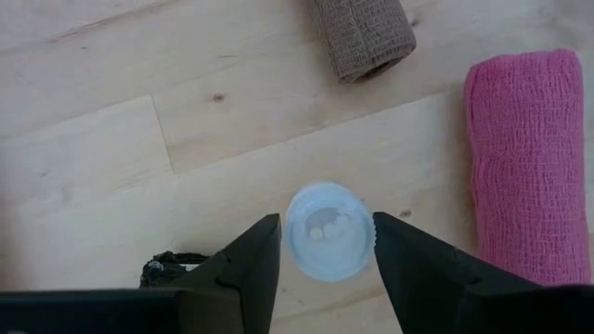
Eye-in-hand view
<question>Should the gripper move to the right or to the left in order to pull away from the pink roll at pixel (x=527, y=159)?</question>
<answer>Left.</answer>
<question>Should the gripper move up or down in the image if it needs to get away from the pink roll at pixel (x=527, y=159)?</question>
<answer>Down.</answer>
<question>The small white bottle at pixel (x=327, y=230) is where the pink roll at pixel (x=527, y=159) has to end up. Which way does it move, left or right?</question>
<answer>Left.</answer>
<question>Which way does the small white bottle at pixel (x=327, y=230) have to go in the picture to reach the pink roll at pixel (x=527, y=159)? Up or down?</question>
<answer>Up.</answer>
